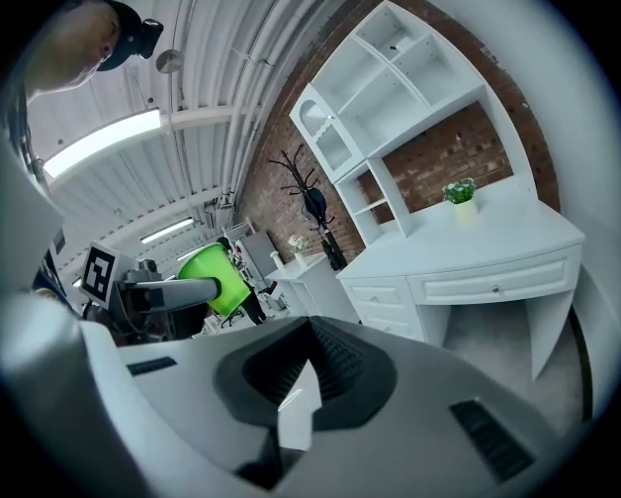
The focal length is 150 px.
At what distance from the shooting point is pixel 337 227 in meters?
1.531

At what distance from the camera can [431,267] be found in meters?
0.434

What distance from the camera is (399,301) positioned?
1.912 ft

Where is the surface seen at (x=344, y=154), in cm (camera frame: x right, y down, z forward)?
(20.9, -57.3, 80.4)

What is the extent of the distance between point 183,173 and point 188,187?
1.459 feet

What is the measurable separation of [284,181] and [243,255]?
155.5cm

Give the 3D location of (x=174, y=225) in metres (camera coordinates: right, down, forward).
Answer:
(-2.817, -0.469, 2.428)

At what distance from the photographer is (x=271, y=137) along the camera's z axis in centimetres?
157.9

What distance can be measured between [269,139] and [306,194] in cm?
120.7

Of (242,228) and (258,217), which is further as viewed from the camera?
(242,228)

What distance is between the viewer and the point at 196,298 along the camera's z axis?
0.127 metres

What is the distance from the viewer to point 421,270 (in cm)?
46.2

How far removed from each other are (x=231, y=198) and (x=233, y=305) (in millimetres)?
3398

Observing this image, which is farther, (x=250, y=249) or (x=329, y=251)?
(x=250, y=249)

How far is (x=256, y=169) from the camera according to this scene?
84.49 inches

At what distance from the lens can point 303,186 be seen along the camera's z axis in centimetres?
113.2

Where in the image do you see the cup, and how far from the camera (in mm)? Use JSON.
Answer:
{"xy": [213, 271], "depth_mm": 153}
